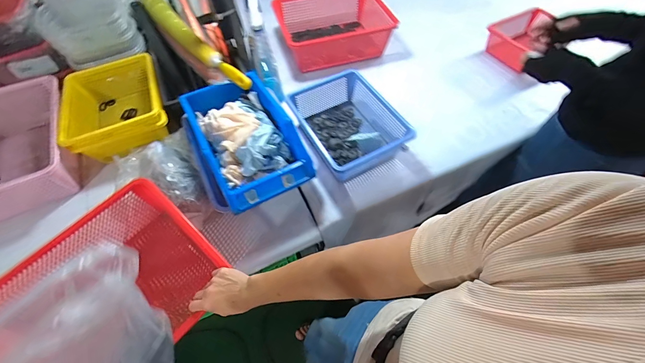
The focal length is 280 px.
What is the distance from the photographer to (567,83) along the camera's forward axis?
2.182 feet

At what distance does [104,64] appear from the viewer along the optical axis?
85.2 cm

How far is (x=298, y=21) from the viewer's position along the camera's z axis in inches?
44.61

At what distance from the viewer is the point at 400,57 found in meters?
1.02

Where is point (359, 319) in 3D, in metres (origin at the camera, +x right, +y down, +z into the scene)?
(0.071, 0.265, 0.529)

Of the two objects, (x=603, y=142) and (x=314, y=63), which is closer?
(x=603, y=142)

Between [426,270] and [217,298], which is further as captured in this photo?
[217,298]

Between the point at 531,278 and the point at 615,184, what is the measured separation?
0.250 ft

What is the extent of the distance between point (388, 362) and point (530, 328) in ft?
0.83

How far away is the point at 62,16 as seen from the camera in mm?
847

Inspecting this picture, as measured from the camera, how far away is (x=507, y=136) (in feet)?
2.74

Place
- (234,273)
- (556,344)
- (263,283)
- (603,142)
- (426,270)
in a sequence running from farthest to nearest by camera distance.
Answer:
(603,142) → (234,273) → (263,283) → (426,270) → (556,344)

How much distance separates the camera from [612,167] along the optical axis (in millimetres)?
662

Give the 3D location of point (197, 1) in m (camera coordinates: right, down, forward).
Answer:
(-0.430, -0.618, 0.943)

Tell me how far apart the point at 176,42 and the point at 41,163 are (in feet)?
1.71

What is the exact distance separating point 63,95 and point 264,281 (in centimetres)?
88.6

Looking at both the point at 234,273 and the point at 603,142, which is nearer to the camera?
the point at 234,273

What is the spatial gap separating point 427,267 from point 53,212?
928 mm

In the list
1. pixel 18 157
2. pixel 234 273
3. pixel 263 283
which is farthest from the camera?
pixel 18 157

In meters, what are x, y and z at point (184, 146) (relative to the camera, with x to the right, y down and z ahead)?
(-0.359, -0.092, 0.715)

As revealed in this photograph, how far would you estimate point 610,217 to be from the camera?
0.522 ft

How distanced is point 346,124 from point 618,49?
69.4 centimetres

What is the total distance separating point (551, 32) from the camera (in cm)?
64.8
